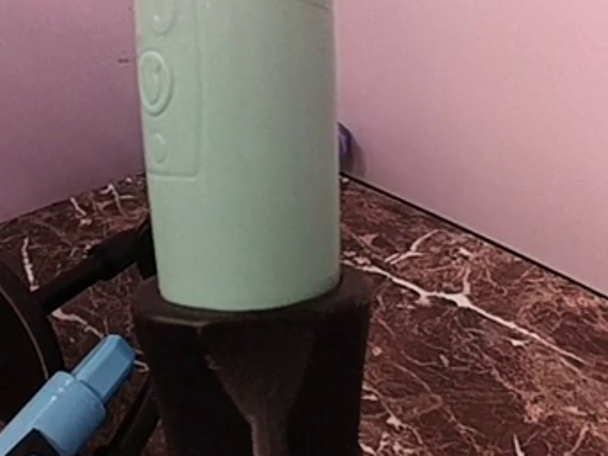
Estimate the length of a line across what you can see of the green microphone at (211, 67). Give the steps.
Physical size ≈ 3.1 cm
Edges: (138, 69), (334, 64)
Apparent size = √((334 - 138)² + (69 - 64)²) = 196 px
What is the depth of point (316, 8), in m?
0.087
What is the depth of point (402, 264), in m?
0.462
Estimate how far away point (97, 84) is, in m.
0.602
